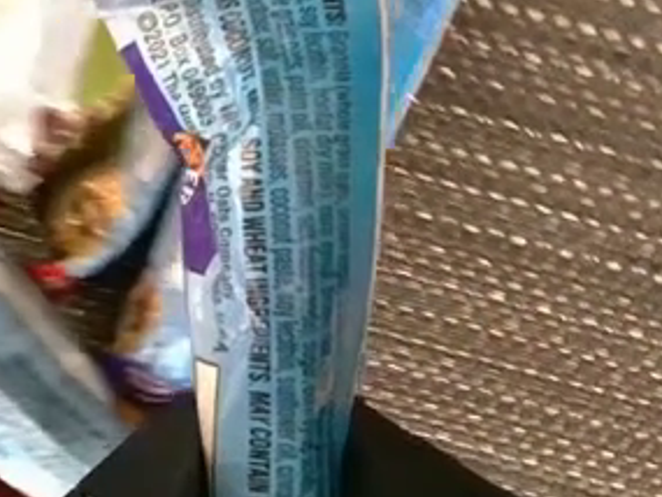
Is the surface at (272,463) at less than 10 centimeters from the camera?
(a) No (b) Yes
(b)
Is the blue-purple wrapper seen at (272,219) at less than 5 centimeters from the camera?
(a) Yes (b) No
(b)
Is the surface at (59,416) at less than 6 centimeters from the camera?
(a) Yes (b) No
(b)
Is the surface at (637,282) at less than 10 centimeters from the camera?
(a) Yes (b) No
(b)
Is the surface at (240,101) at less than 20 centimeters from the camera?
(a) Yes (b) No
(a)
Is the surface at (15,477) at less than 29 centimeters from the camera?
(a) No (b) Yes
(b)
